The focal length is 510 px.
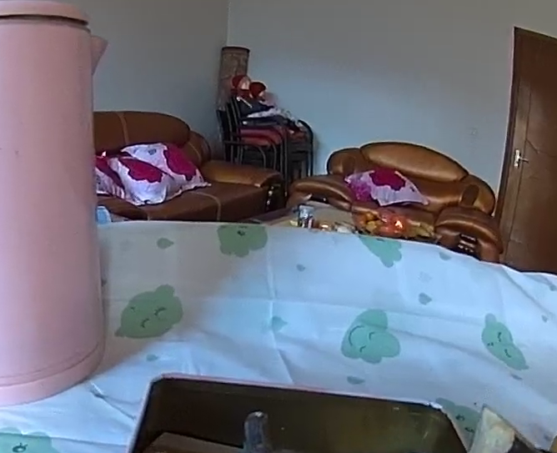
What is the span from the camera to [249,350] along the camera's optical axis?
351 millimetres

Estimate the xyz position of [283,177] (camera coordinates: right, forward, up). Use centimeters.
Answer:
(5.3, 411.9, 39.7)

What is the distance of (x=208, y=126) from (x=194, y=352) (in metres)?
4.349

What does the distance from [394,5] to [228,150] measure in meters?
2.005

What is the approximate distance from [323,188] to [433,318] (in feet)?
10.440

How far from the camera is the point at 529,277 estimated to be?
505 millimetres

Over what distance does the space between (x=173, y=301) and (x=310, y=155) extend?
13.758 ft

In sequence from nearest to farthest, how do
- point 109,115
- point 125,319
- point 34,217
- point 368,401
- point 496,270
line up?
point 368,401 < point 34,217 < point 125,319 < point 496,270 < point 109,115

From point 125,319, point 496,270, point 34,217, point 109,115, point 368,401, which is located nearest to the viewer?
point 368,401

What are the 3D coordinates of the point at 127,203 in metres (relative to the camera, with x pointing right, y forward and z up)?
(-0.717, 2.394, 0.125)

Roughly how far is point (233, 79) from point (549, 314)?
13.897 feet

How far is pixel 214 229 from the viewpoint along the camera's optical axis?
0.446m

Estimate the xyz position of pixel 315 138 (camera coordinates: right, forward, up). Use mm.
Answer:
(352, 4552, 790)

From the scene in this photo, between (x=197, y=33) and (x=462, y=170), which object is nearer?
(x=462, y=170)

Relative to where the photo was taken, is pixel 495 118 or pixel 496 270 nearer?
pixel 496 270

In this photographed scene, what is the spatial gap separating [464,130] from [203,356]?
4237 mm

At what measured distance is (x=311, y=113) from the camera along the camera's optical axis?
453.1cm

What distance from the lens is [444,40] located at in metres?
4.057

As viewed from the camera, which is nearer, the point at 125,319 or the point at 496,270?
the point at 125,319

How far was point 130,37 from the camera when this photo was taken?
3.462 metres

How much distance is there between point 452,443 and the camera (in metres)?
0.217

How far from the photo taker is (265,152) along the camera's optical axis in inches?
162.30

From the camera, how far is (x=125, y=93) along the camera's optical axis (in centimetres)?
349.3
